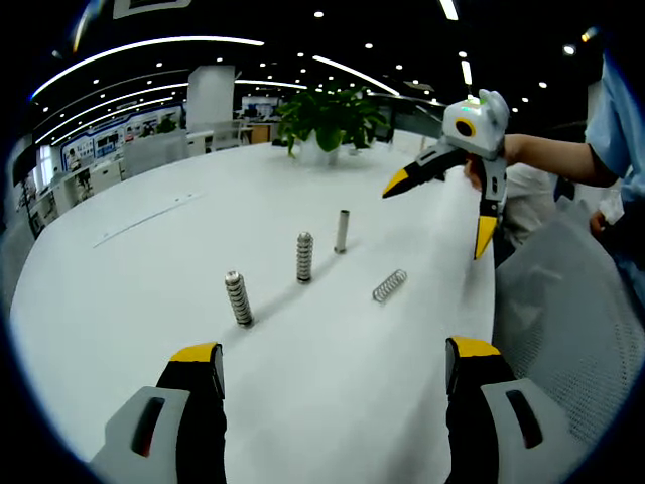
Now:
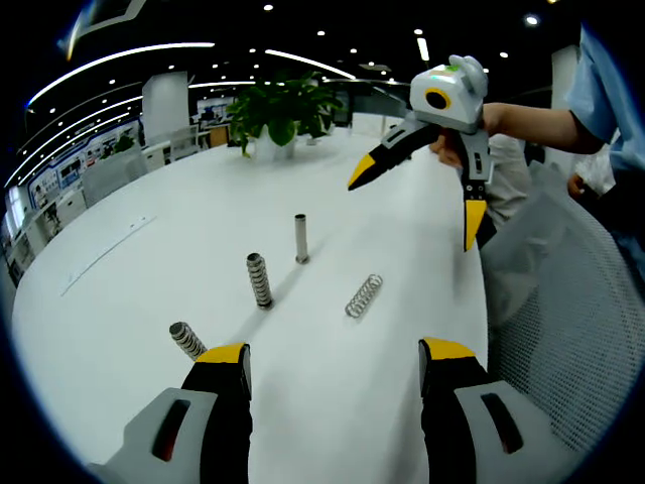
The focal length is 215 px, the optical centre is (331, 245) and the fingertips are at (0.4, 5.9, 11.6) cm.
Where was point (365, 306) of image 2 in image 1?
[389, 293]
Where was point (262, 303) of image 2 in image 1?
[302, 277]
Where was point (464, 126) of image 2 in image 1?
[485, 153]
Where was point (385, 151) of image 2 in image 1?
[418, 168]
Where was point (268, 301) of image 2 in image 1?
[307, 277]
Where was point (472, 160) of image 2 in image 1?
[489, 183]
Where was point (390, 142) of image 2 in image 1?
[423, 161]
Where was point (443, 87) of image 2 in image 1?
[470, 117]
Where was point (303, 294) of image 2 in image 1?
[337, 279]
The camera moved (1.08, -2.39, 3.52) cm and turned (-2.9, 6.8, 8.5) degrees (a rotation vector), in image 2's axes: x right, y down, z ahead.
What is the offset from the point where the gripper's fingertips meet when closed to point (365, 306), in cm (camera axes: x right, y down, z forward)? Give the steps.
Same point in image 1: (389, 293)
Lens distortion: small
With the camera's turn undone = (389, 293) rotated by (2.9, -6.8, -8.5) degrees = (367, 274)
Parallax in y = 274 - 306 = -32 px
Pixels from centre = 274 - 245 = 29 px
Depth = (focal length * move down - pixels from centre * move ahead) / parallax = (215 * (-2.39) - 29 * 3.52) / (-32) = (-513.85 - 102.08) / (-32) = -615.93 / (-32) = 19.2 cm
Right of the camera ~ 3.2 cm
Down from the camera ~ 5.8 cm
Offset = (right, down, depth) - fingertips = (3.2, 5.8, 19.2) - (0.4, 5.9, 11.6) = (2.8, -0.1, 7.6) cm
Would closing now pinch that exact spot? no
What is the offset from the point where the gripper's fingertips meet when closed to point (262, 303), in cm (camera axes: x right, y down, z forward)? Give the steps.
Same point in image 1: (302, 277)
Lens distortion: too large to triangulate
Depth ~ 18.7 cm
Right of the camera ~ -6.4 cm
Down from the camera ~ 5.4 cm
Offset = (right, down, depth) - fingertips = (-6.4, 5.4, 18.7) - (0.4, 5.9, 11.6) = (-6.8, -0.5, 7.1) cm
Would closing now pinch that exact spot? no
